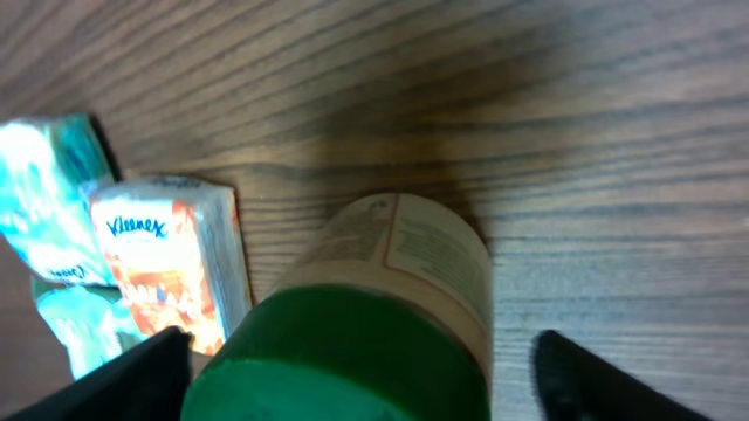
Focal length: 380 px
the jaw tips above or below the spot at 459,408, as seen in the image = Above.
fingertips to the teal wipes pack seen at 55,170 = 5.8 inches.
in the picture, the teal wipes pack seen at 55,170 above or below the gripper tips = Above.
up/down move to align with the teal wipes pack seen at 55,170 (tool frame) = Up 0.9 inches.
